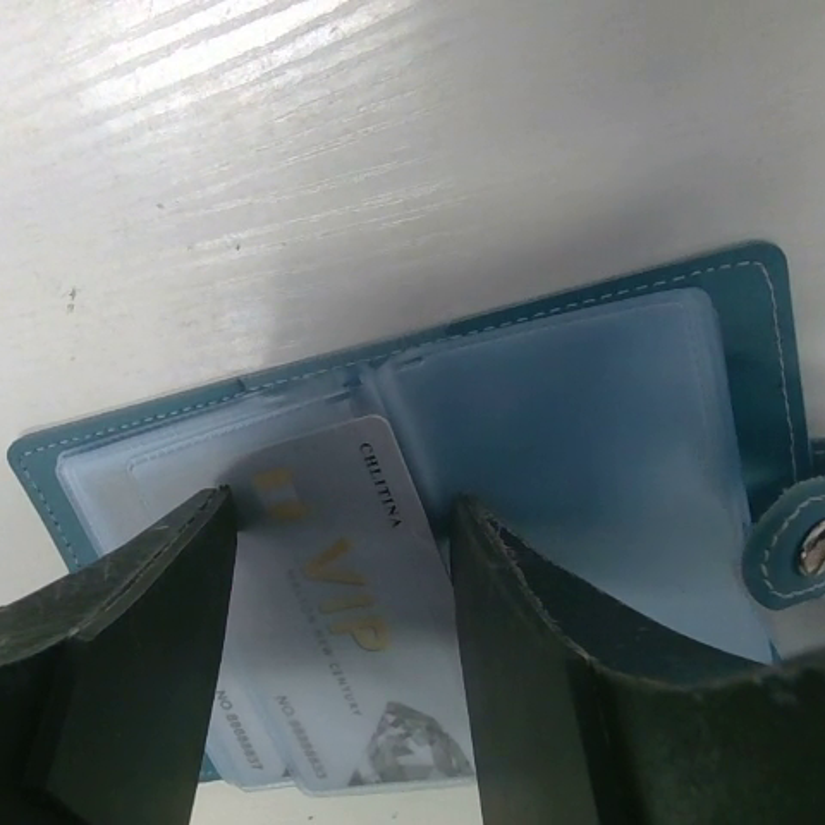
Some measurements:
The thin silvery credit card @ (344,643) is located 3.3 cm from the end effector's fingertips.
